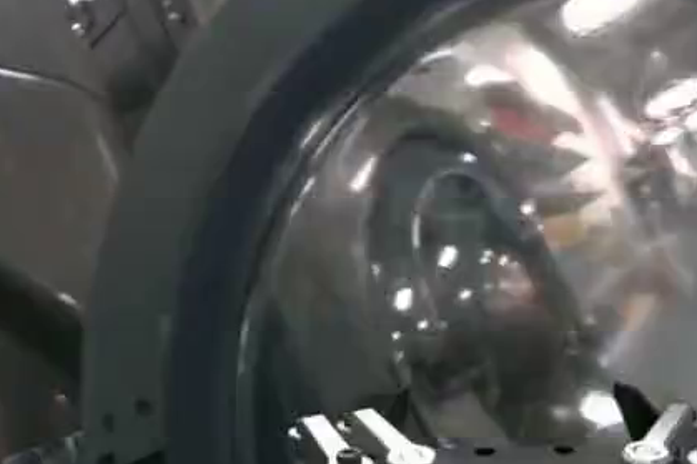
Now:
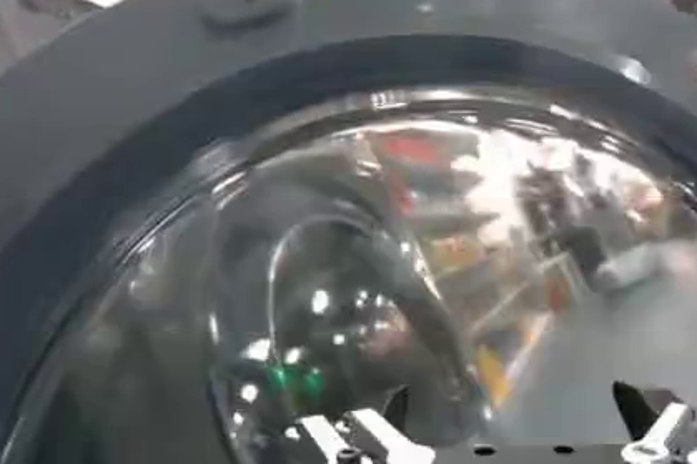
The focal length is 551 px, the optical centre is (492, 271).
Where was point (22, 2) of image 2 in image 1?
out of view
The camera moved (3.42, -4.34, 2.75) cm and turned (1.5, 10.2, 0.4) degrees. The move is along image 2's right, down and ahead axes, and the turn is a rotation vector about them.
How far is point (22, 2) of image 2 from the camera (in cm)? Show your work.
In image 1: out of view, so can't triangulate
Depth by eye ~ 41.0 cm
